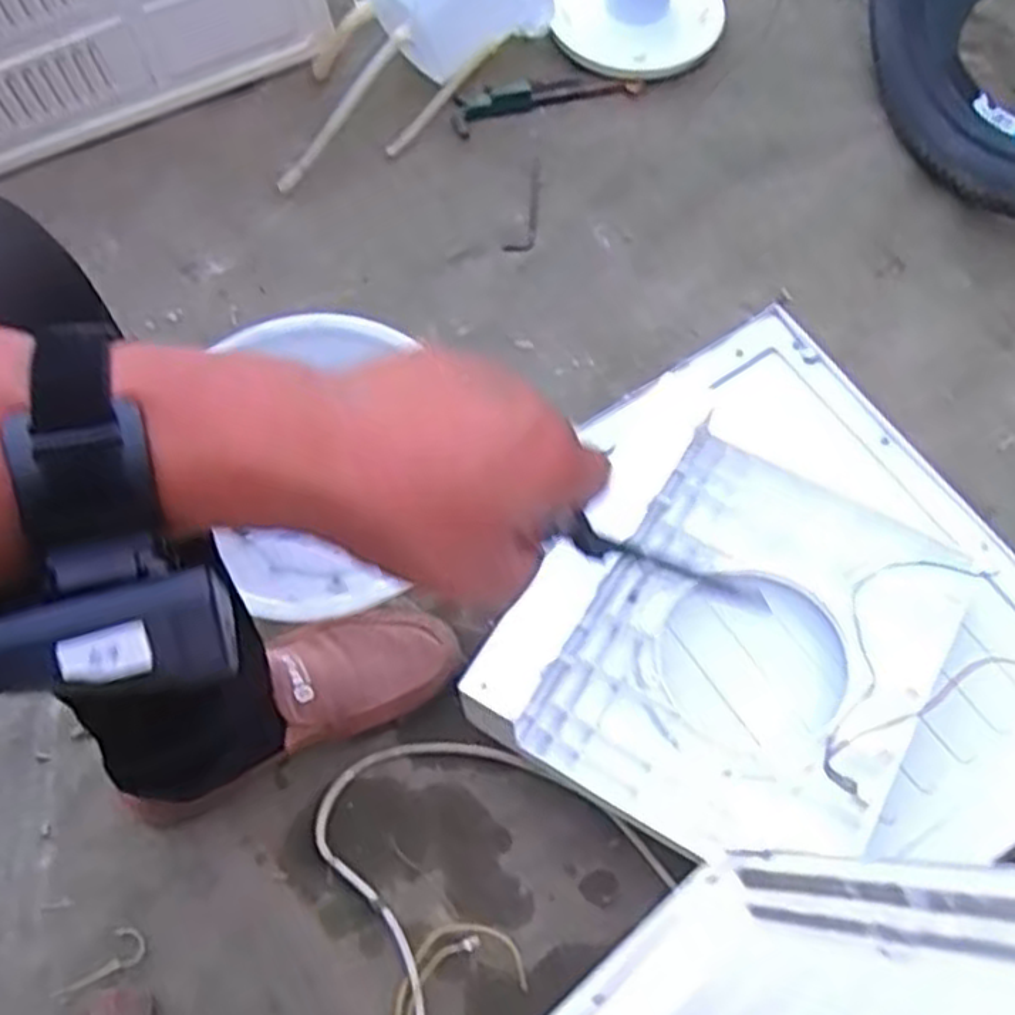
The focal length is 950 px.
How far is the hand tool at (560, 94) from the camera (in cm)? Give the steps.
Opposite edges: (454, 131), (642, 82)
True size across the line of sight ≈ 19.7 cm
Size in the image = √((642 − 454)² + (131 − 82)²) = 194 px
Depth = focal length × true size / size in the image = 950 × 19.7 / 194 = 96.5 cm
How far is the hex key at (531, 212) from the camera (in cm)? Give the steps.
Opposite edges: (539, 161), (506, 252)
True size across the line of sight ≈ 9.5 cm
Size in the image = √((539 − 506)² + (252 − 161)²) = 97 px
Depth = focal length × true size / size in the image = 950 × 9.5 / 97 = 93.0 cm
